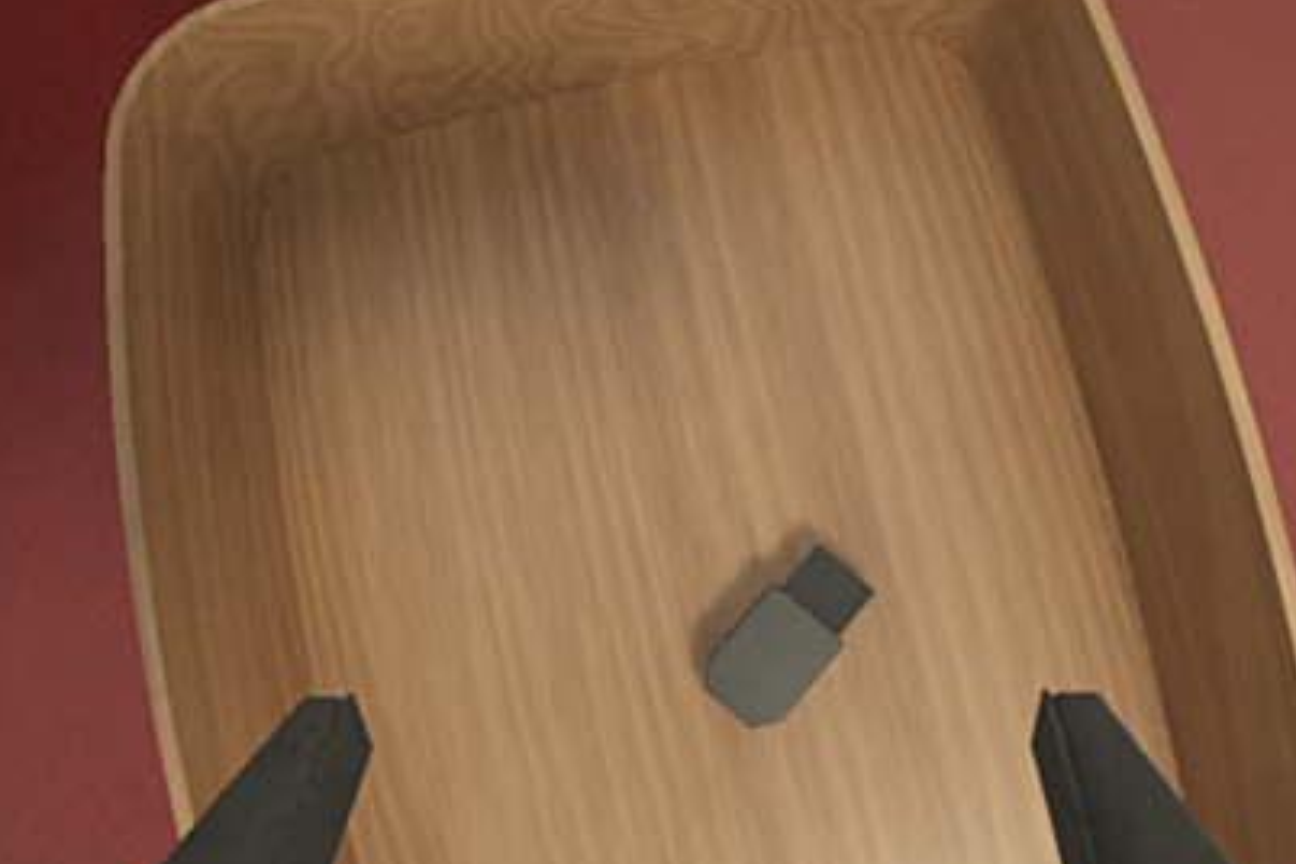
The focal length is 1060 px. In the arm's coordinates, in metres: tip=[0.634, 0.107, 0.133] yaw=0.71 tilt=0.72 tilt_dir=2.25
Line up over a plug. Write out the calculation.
Plug: pixel (785, 639)
Going straight down, the gripper lands at: (714, 685)
Offset right in the image ~ 0.017 m
Offset up in the image ~ 0.010 m
Image right, in the arm's axes = (cos(yaw), sin(yaw)) = (cos(0.71), sin(0.71)) = (0.758, 0.652)
Image up, in the arm's axes = (-sin(yaw), cos(yaw)) = (-0.652, 0.758)
Move = offset right * image right + offset up * image up = 0.017 * (0.758, 0.652) + 0.010 * (-0.652, 0.758) = (0.006, 0.019) m
Target = tip + move = (0.634, 0.107) + (0.006, 0.019) = (0.640, 0.126) m
Length of the move = sqrt(0.006**2 + 0.019**2) = 0.01992 m
Lined up before the move (within 0.02 m)? 0.01992 < 0.02, so yes
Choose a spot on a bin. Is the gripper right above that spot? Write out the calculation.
Bin: pixel (588, 446)
Going straight down, the gripper lands at: (714, 685)
Offset right in the image ~ -0.032 m
Offset up in the image ~ 0.059 m
Image right, in the arm's axes = (cos(yaw), sin(yaw)) = (cos(0.71), sin(0.71)) = (0.758, 0.652)
Image up, in the arm's axes = (-sin(yaw), cos(yaw)) = (-0.652, 0.758)
Move = offset right * image right + offset up * image up = -0.032 * (0.758, 0.652) + 0.059 * (-0.652, 0.758) = (-0.063, 0.024) m
Target = tip + move = (0.634, 0.107) + (-0.063, 0.024) = (0.571, 0.131) m
Length of the move = sqrt((-0.063)**2 + 0.024**2) = 0.067 m
Lined up (within 0.02 m)? 0.067 >= 0.02, so no
